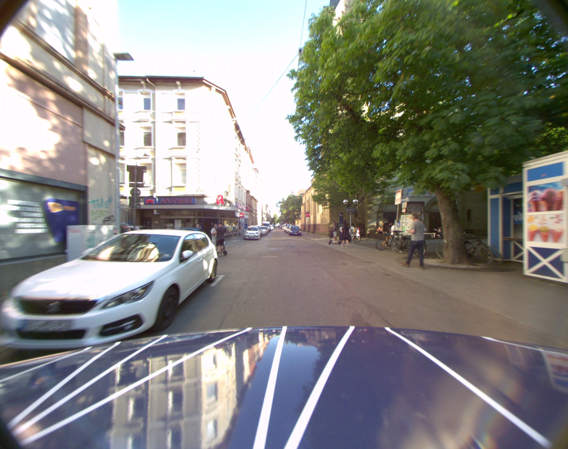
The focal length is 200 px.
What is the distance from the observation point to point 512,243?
7.17 meters

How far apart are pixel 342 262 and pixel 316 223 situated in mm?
25734

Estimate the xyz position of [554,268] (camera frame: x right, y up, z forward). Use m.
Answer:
(6.30, -0.98, 4.66)

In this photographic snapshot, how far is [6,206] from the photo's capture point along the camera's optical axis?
4.23 m

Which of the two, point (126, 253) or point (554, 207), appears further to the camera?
point (554, 207)

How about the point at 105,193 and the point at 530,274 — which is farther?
the point at 105,193

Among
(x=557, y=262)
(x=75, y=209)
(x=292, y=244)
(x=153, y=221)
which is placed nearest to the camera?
(x=557, y=262)

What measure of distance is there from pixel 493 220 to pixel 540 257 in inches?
123

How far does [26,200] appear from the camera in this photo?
458 centimetres

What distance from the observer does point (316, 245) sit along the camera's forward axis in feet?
53.3

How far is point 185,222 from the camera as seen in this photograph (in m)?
23.3

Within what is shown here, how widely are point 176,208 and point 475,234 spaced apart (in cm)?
3325

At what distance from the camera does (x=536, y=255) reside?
498cm

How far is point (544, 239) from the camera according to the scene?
4833 mm

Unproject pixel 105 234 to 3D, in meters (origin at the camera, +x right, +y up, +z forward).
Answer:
(-5.40, -0.22, 6.01)

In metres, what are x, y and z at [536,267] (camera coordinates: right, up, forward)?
(6.29, -1.03, 4.99)

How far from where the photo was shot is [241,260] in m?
9.75

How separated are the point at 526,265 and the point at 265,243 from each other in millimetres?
15062

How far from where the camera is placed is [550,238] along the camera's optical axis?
15.5 ft

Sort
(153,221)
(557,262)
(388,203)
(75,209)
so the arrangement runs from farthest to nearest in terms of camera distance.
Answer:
(388,203) > (153,221) > (75,209) > (557,262)

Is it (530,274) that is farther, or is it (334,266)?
(334,266)

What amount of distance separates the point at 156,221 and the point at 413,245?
20215mm

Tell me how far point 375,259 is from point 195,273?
799 cm
